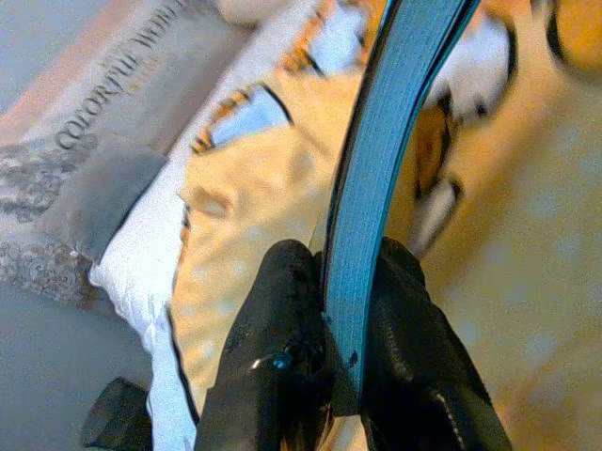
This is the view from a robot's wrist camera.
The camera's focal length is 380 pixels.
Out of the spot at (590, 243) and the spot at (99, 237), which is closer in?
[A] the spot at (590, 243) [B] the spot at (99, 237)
[A]
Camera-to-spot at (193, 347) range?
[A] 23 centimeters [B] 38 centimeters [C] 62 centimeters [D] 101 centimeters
[A]
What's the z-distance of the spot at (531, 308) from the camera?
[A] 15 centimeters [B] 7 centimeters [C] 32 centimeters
[A]
